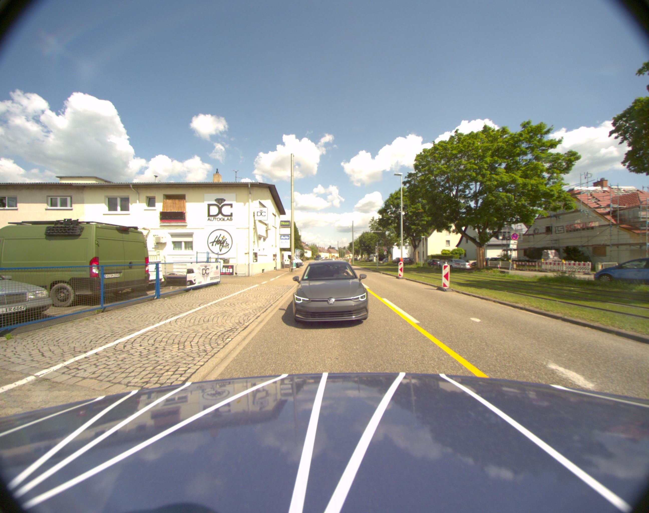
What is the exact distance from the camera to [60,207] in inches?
712

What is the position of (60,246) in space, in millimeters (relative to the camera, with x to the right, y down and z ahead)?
(-7717, -358, 6633)

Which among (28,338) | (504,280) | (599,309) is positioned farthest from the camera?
(504,280)

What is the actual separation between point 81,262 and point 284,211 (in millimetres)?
22616

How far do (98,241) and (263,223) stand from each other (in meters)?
14.2

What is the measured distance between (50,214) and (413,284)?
27.7 metres

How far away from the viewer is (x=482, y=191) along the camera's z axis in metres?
21.9

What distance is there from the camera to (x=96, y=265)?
6.76 m

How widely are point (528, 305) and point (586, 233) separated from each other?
2792 cm

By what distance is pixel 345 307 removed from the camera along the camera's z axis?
15.8 ft

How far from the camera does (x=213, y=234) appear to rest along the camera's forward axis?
58.6 ft

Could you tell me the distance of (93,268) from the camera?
6.70 m

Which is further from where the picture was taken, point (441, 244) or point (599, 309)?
point (441, 244)

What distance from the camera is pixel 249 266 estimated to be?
1787 cm

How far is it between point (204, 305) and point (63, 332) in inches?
126

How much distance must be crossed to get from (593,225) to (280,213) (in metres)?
34.3

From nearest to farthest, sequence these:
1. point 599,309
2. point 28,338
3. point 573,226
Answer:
point 28,338, point 599,309, point 573,226

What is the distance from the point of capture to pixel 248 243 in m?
17.9

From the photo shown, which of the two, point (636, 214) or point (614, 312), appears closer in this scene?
point (614, 312)

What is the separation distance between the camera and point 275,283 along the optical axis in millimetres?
14566

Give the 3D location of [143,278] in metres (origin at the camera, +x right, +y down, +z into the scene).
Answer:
(-6.27, 0.68, 7.84)

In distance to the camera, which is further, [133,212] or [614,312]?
[133,212]

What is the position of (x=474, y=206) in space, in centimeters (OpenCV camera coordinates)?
(1721, -602, 2630)
